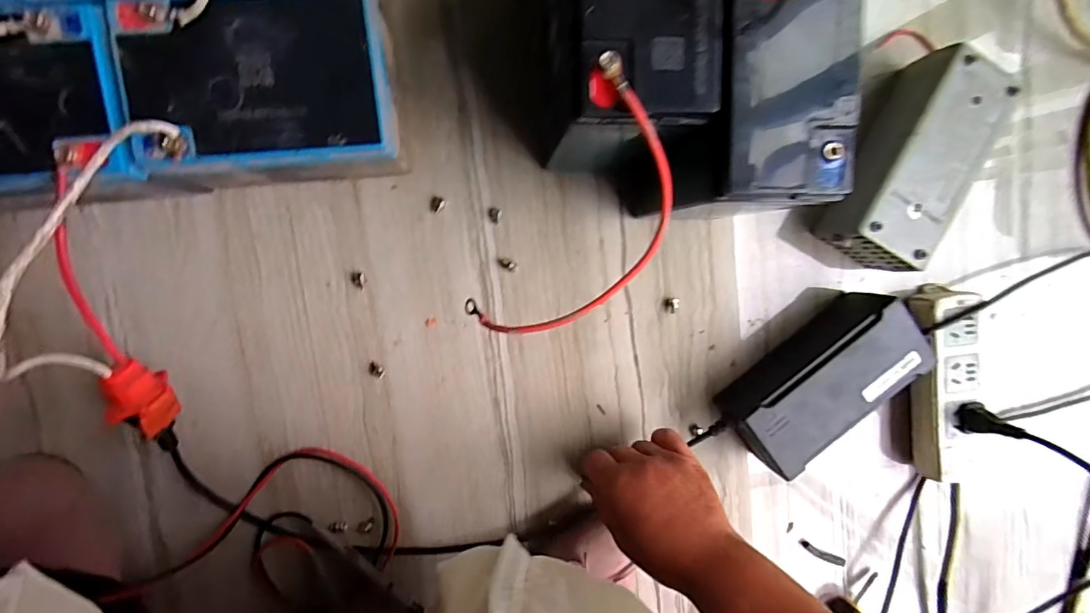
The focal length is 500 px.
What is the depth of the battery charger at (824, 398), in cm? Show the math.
Edges: (745, 445), (911, 312)
Physical size ≈ 18.6 cm
Apparent size = √((911 − 745)² + (445 − 312)²) = 213 px
Depth = focal length × physical size ÷ apparent size = 500 × 18.6 ÷ 213 = 43.7 cm
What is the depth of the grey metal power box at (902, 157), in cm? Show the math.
Edges: (975, 48), (859, 264)
Physical size ≈ 21.0 cm
Apparent size = √((975 − 859)² + (264 − 48)²) = 245 px
Depth = focal length × physical size ÷ apparent size = 500 × 21.0 ÷ 245 = 42.9 cm
